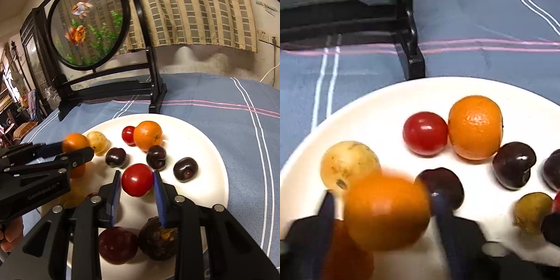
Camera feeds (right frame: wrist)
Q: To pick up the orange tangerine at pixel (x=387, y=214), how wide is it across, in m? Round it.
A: 0.04m
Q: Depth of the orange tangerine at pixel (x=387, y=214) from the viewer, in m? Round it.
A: 0.10m
